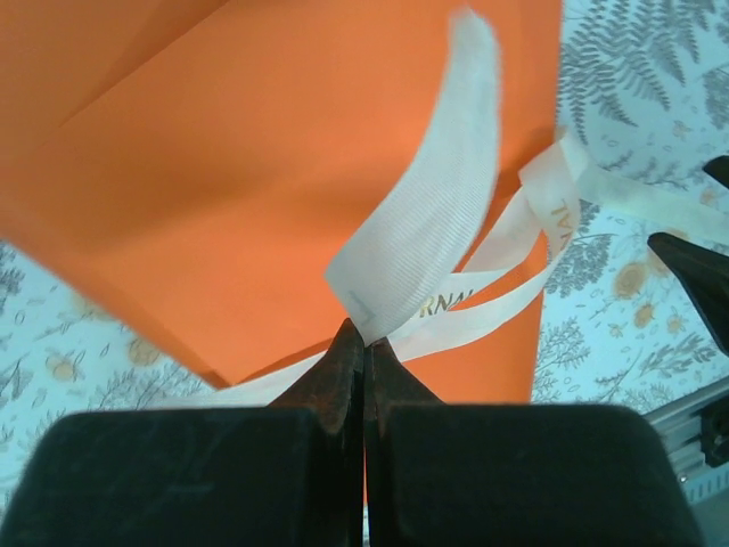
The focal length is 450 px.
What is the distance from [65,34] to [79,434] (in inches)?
9.56

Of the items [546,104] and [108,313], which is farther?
[546,104]

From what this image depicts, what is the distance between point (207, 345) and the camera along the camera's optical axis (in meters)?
0.270

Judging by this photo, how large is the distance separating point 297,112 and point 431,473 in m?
0.239

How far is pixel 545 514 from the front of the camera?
0.095ft

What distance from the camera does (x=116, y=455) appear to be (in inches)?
1.25

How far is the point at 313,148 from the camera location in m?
0.252

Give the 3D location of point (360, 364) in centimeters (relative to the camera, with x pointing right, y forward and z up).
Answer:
(0.0, 10.3, -2.1)

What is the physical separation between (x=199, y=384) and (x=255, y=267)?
0.272ft

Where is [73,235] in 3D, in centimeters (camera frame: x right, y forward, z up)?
(-15.0, 23.1, 2.0)

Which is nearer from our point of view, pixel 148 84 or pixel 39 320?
pixel 148 84

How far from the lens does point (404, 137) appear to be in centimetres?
26.3

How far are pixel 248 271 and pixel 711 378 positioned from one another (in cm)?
43.1

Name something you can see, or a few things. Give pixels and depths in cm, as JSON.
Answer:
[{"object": "paper", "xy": [228, 172], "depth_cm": 24.3}]

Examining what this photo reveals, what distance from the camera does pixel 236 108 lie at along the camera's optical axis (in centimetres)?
23.5

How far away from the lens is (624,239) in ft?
1.113

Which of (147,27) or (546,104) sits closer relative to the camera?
(147,27)

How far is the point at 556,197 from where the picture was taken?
0.920ft
